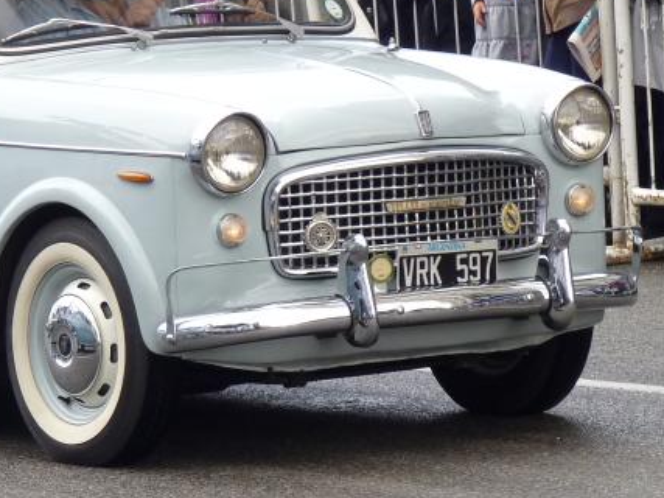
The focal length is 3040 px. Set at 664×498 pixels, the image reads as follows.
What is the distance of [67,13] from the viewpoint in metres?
9.36

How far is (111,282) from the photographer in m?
8.63

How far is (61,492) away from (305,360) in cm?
78

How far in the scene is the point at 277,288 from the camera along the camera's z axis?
856 centimetres

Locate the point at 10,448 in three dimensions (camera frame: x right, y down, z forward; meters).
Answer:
(-0.97, 0.61, 9.19)

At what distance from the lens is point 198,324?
836 cm

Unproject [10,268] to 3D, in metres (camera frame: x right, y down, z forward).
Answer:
(-0.96, 0.06, 9.02)

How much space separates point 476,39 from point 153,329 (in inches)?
198

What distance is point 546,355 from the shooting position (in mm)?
9388

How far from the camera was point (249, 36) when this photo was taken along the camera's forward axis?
377 inches

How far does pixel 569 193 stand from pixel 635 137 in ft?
13.0

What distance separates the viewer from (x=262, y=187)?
27.9ft

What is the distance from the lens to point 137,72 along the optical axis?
8.94 m

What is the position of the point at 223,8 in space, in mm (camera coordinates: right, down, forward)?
(-342, -757, 9579)

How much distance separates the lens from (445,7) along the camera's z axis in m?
13.3

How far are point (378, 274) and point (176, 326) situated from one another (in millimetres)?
656

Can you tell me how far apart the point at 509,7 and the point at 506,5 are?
15 mm

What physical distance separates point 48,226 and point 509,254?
4.43ft

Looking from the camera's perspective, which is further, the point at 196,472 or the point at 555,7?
the point at 555,7

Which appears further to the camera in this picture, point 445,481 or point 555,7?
point 555,7

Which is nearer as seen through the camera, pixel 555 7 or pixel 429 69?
pixel 429 69
